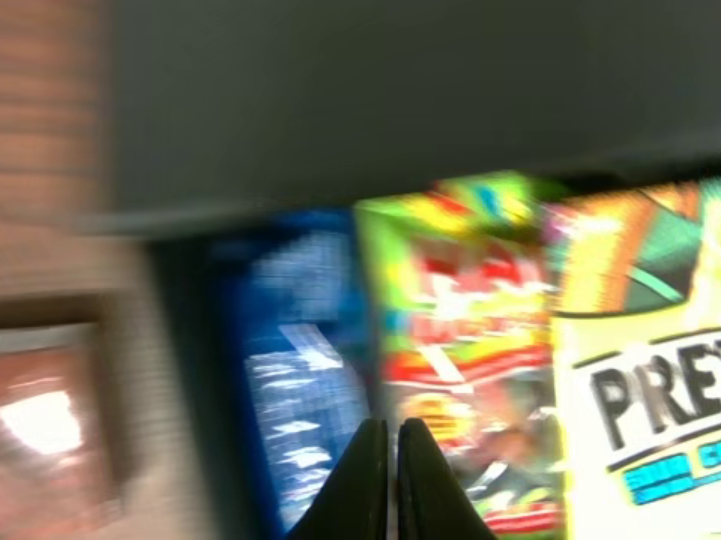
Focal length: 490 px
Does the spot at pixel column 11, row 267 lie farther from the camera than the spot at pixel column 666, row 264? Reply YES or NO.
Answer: YES
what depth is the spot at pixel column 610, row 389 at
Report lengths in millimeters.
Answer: 145 mm
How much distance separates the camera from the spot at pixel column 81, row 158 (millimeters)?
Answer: 182 mm
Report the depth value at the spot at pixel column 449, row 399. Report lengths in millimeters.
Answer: 171 mm
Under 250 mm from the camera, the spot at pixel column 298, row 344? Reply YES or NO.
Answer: YES
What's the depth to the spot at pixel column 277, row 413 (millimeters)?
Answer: 164 mm
